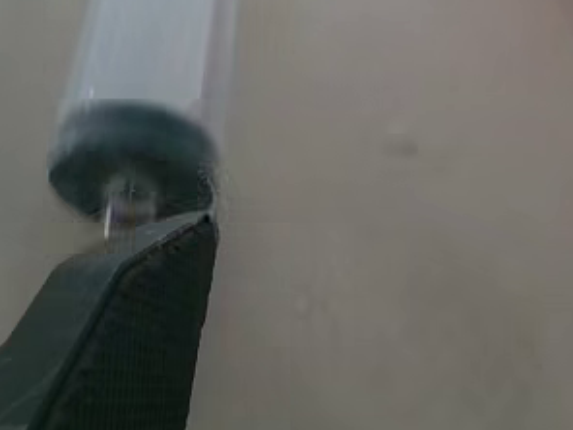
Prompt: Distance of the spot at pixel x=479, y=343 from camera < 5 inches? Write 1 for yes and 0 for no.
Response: 0

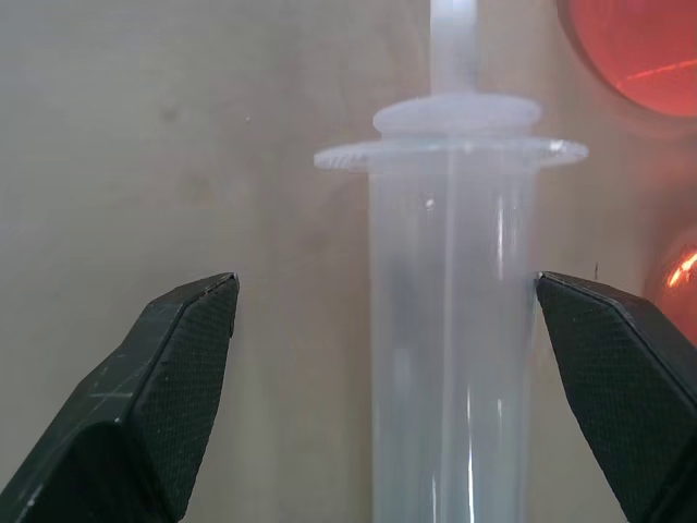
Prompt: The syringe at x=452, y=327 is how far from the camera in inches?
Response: 3.5 inches.

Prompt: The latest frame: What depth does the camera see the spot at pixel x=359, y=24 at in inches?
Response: 4.4 inches.

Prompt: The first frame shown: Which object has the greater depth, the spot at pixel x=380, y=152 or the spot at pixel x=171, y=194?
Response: The spot at pixel x=380, y=152.

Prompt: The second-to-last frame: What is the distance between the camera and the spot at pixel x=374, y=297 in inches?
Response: 6.8 inches.

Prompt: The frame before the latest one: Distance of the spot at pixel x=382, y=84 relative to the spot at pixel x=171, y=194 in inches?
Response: 2.9 inches.

